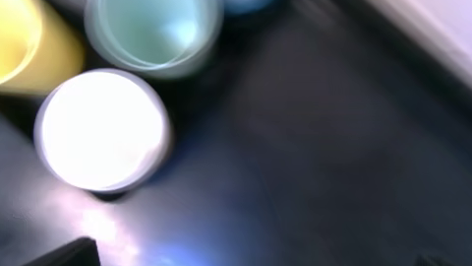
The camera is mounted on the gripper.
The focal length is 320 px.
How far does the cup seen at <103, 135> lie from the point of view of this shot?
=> 8.0 in
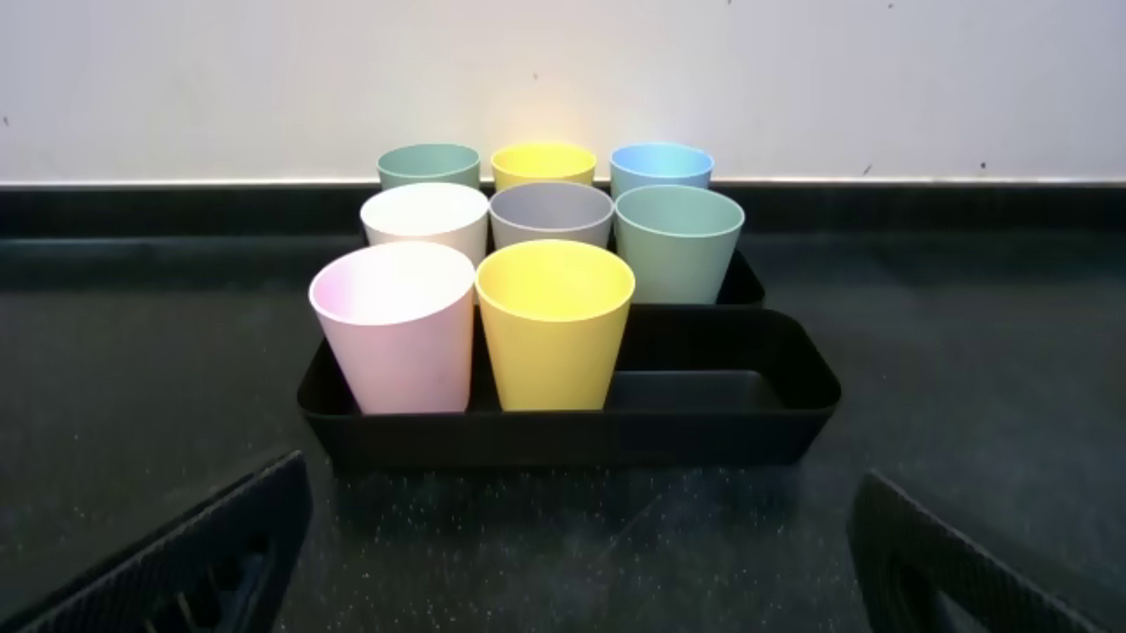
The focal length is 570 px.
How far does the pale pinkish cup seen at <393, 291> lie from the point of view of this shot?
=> 11.6 in
